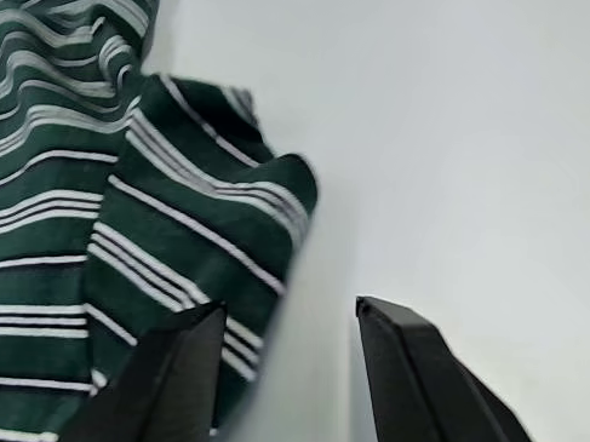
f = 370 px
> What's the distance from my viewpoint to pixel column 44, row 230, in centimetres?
14 centimetres
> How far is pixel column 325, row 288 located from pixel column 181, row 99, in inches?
4 inches
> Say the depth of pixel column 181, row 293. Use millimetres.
121 millimetres
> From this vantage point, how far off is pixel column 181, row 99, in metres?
0.15 metres
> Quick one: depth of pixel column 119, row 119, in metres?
0.17 metres
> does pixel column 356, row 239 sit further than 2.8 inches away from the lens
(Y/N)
Y
